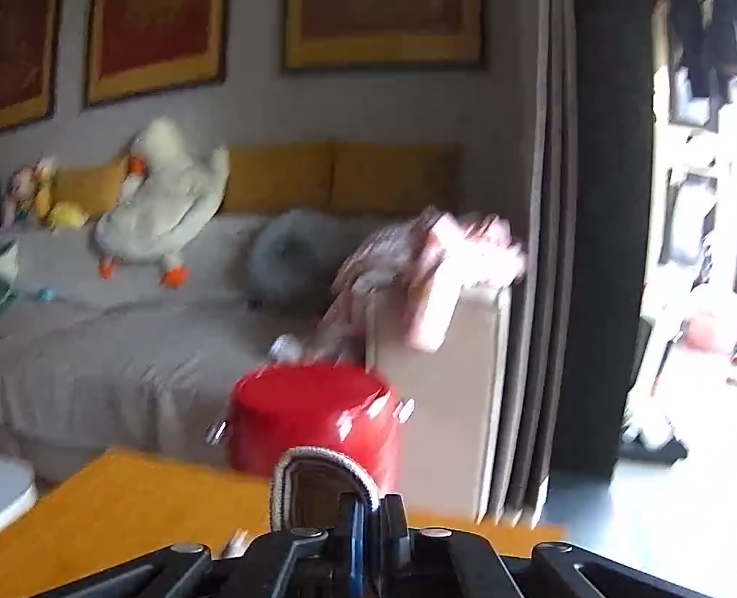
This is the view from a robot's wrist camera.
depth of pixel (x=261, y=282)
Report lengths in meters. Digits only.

1.6

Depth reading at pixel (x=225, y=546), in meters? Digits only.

0.5

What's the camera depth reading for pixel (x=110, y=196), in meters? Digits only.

2.0

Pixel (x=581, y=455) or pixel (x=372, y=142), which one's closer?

pixel (x=581, y=455)

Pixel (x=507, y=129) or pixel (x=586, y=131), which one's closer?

pixel (x=586, y=131)

